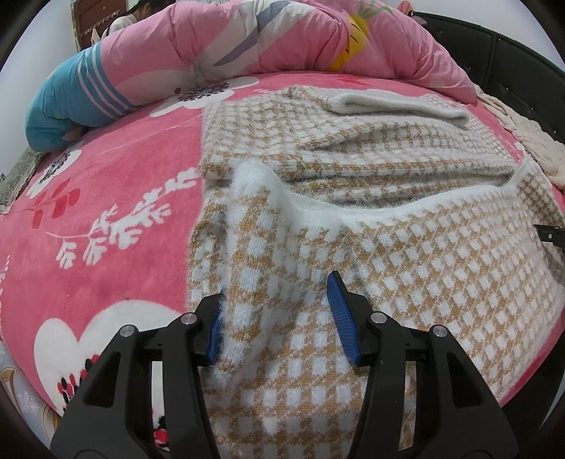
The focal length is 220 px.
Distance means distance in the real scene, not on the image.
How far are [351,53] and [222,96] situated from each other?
33.1 centimetres

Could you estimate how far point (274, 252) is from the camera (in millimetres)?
91

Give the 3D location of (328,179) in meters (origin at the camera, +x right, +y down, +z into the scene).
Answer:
(0.027, -0.028, 0.128)

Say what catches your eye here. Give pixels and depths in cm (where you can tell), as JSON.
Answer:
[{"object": "pink flowered blanket", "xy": [106, 198], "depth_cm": 16.8}, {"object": "cream fleece cloth", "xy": [537, 145]}, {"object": "bunched pink quilt", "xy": [247, 39]}, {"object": "dark headboard", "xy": [494, 53]}, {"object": "blue striped pillow", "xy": [64, 102]}, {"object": "fluffy tan-and-white checked sweater", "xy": [424, 265], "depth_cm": 9.7}]

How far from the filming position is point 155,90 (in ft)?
1.249

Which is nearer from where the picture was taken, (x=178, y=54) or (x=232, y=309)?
(x=232, y=309)

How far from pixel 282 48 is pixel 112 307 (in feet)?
1.799

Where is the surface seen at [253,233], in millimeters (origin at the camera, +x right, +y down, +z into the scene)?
(-12, 4, 88)

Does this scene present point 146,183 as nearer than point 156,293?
No

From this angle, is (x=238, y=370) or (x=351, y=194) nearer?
(x=238, y=370)

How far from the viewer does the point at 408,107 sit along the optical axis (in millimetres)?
165

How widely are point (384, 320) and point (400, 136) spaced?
0.477ft

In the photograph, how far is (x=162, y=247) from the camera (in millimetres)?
139

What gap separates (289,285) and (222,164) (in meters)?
0.086

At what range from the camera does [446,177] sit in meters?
0.135

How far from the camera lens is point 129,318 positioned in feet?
0.324

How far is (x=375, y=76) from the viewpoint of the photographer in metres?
0.444

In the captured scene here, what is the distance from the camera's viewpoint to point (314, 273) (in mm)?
104
